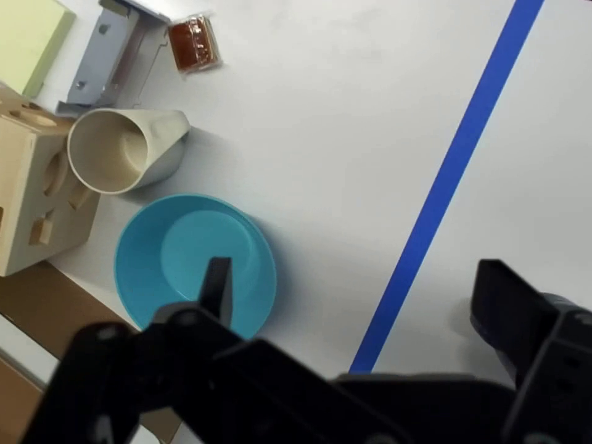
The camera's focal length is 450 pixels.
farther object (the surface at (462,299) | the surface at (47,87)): the surface at (462,299)
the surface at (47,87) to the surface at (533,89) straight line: 441 mm
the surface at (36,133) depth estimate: 370 mm
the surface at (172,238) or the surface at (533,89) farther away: the surface at (172,238)
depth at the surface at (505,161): 468 mm
